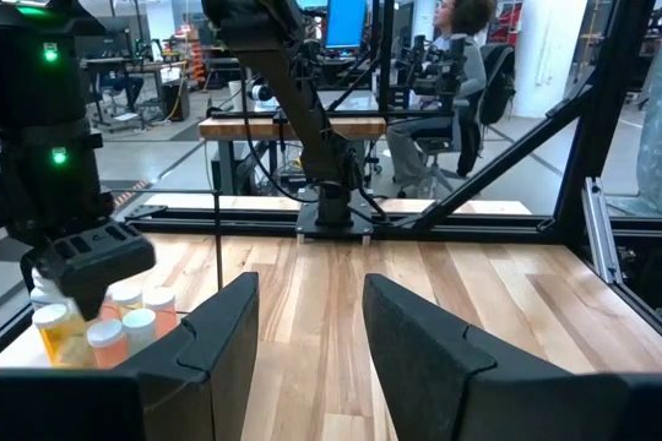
how far left right up down to get on the small bottle near [106, 336]
1. right 5.9 in and down 5.3 in 2. left 5.9 in and up 5.3 in 3. right 5.9 in and up 5.3 in 4. left 5.9 in and down 5.3 in
Answer: 4
How deep is the small bottle near [106, 336] relative to the fingertips, in the gripper's pointing direction?
1. 4.5 in 2. 6.5 in
Answer: 2
